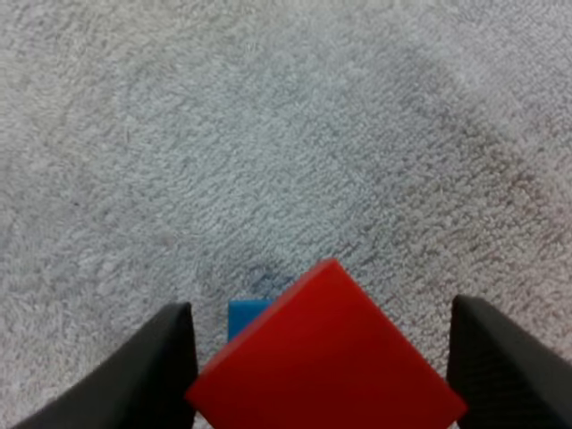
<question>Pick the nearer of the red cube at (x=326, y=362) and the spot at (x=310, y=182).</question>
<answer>red cube at (x=326, y=362)</answer>
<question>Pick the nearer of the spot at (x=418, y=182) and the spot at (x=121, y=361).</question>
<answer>spot at (x=121, y=361)</answer>
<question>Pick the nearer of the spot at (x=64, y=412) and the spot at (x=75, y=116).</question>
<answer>spot at (x=64, y=412)</answer>
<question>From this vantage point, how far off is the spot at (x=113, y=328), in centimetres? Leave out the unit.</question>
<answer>19.3</answer>
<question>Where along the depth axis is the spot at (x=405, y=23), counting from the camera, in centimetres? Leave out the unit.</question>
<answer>22.0</answer>
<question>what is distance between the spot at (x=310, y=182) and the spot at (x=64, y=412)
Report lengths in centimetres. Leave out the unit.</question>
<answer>14.1</answer>
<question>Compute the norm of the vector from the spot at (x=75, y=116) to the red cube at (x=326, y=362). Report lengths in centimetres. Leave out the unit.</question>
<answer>15.6</answer>
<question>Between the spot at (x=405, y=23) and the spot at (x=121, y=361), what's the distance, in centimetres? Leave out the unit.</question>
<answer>18.0</answer>
